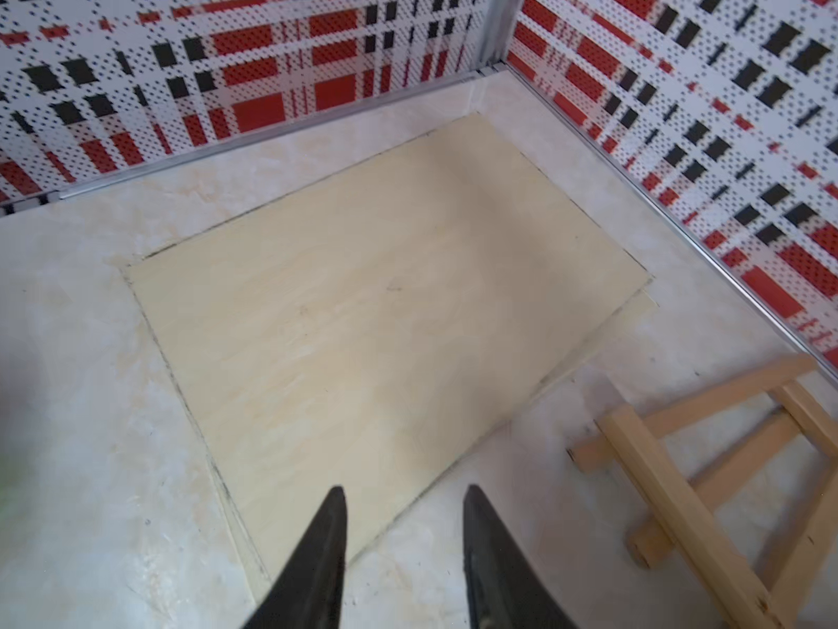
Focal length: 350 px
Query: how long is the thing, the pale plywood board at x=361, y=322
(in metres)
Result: 0.464 metres.
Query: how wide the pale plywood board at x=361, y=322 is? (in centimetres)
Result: 30.9 centimetres.
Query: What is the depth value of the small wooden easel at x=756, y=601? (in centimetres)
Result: 23.9 centimetres.
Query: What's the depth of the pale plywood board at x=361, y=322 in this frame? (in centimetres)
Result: 33.0 centimetres.
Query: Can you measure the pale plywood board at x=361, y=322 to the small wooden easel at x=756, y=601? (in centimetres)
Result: 34.1 centimetres.
